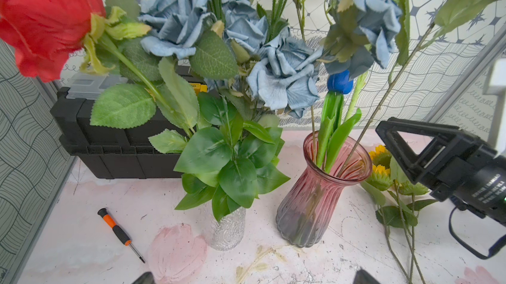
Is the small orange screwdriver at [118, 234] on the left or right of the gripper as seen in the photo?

left

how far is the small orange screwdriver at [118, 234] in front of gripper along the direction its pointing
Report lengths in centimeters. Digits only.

22.7

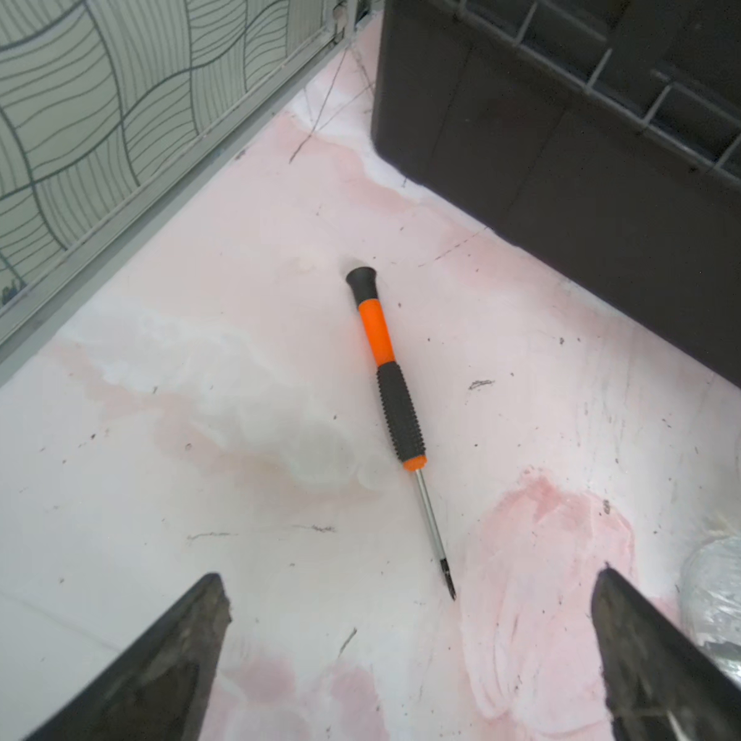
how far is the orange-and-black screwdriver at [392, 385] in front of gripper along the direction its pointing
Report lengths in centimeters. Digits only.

10.2

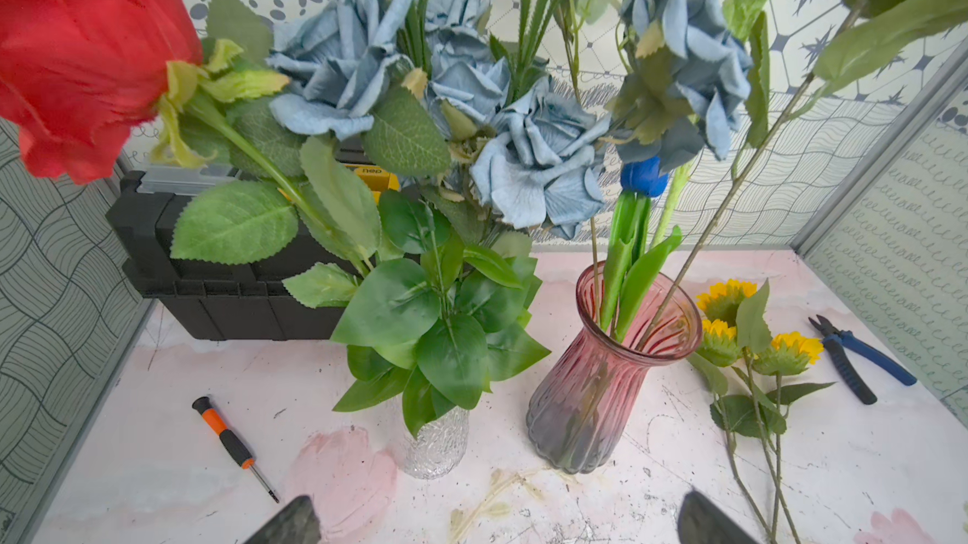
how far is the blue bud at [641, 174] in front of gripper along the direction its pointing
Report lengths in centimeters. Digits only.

20.5

